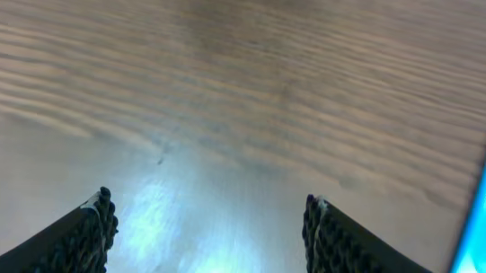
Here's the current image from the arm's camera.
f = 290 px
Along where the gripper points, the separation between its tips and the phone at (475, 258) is 0.106 meters.
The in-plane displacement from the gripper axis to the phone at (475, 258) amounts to 0.238 meters to the right and 0.161 meters down.
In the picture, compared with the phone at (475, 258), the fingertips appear higher.
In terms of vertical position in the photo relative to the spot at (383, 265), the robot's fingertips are further up.
